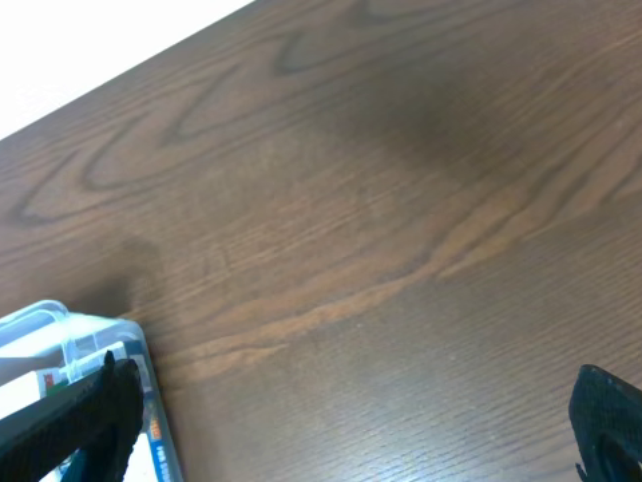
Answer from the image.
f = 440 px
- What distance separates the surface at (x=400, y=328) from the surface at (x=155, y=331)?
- 23.1 cm
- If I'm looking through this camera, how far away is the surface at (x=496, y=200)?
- 35.4 cm
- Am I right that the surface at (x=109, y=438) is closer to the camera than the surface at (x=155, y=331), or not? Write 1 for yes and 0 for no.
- 1
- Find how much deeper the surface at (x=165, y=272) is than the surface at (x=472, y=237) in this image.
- 7.9 cm
